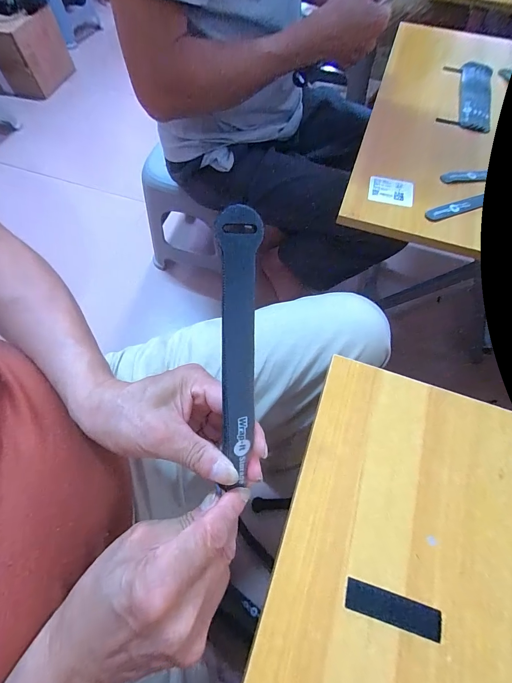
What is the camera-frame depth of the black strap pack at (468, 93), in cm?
54.1
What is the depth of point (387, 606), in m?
0.230
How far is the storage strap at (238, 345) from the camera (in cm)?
20.7
